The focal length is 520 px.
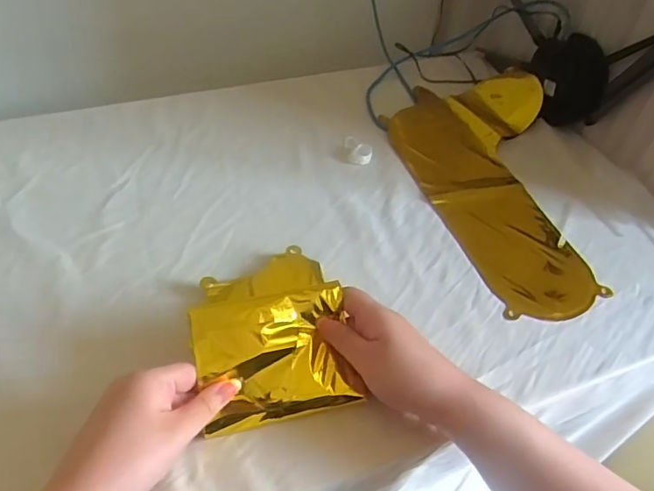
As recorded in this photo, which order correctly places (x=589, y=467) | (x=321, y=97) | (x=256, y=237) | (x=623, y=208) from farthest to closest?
(x=321, y=97)
(x=623, y=208)
(x=256, y=237)
(x=589, y=467)

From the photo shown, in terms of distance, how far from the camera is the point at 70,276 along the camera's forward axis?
511mm

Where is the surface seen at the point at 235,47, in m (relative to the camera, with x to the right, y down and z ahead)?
(-0.154, -0.334, 0.877)

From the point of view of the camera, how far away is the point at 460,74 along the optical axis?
813 millimetres

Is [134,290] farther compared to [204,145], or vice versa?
[204,145]

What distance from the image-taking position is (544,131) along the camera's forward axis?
705mm

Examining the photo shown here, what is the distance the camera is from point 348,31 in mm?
847

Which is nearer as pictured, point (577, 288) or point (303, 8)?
point (577, 288)

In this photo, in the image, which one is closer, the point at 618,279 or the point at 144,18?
the point at 618,279

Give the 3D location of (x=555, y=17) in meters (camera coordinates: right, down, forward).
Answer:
(0.313, -0.312, 0.702)

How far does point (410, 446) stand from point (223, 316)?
18.2cm

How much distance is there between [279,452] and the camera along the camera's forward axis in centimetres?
40.6

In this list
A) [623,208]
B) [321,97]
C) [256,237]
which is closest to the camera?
[256,237]

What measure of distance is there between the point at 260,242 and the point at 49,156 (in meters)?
0.297

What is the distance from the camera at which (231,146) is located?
65.7 cm

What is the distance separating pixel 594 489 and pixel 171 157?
0.547 metres

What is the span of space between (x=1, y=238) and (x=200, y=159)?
9.04 inches

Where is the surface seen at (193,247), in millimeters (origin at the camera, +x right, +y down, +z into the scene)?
(-140, 2, 541)

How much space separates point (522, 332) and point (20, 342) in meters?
0.453

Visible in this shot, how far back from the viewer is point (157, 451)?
34.5 centimetres

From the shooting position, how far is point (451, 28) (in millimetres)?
930

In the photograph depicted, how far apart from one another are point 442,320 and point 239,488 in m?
0.234

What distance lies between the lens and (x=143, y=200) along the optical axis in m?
0.585
